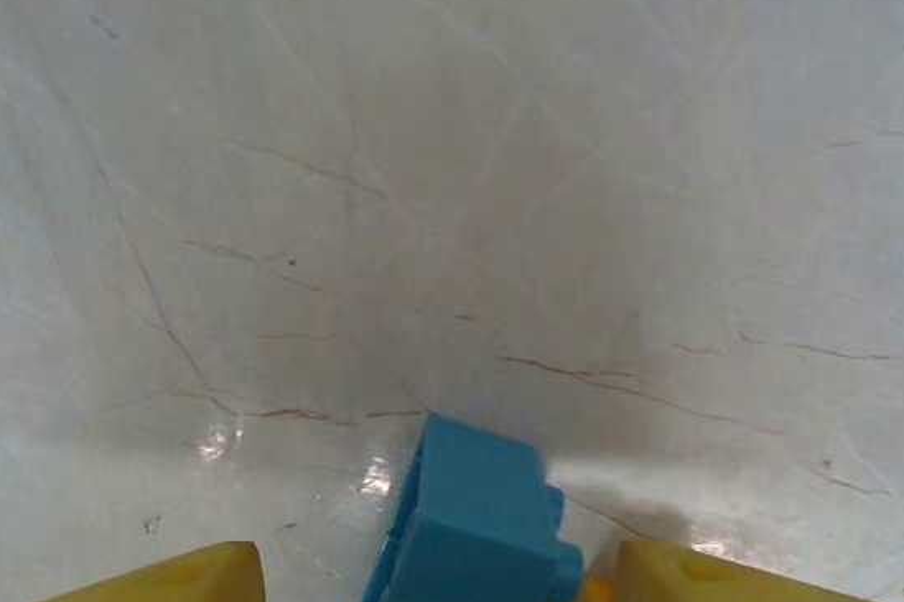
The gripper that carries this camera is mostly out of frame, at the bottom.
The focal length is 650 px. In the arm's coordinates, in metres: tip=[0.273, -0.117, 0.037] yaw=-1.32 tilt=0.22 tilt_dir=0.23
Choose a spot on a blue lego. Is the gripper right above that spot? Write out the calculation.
Blue lego: at (475, 569)
Where the gripper would land: (437, 577)
Error right in the image ≈ 0.006 m
Error up in the image ≈ 0.006 m
Image right, in the arm's axes = (cos(yaw), sin(yaw)) = (cos(-1.32), sin(-1.32)) = (0.248, -0.969)
Image up, in the arm's axes = (-sin(yaw), cos(yaw)) = (0.969, 0.248)
Move = error right × image right + error up × image up = 0.006 × (0.248, -0.969) + 0.006 × (0.969, 0.248) = (0.007, -0.004) m
Goal = tip + move = (0.273, -0.117) + (0.007, -0.004) = (0.280, -0.121) m
Distance to move = √(0.007² + (-0.004)²) = 0.008 m
Lined up (within 0.02 m)? 0.008 < 0.02, so yes
